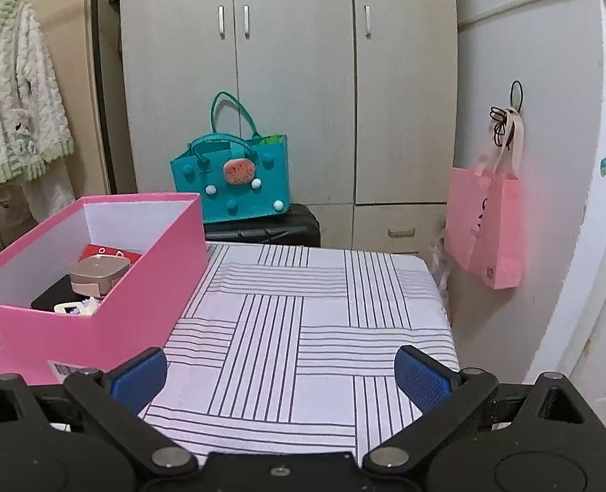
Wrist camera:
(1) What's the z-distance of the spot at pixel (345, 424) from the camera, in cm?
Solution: 28.5
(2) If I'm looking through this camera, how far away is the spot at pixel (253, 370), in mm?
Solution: 346
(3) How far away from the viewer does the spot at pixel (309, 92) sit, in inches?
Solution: 41.3
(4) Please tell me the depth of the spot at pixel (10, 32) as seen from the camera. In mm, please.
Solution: 726
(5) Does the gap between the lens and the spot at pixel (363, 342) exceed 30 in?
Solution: No.
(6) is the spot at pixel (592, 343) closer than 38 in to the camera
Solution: Yes.
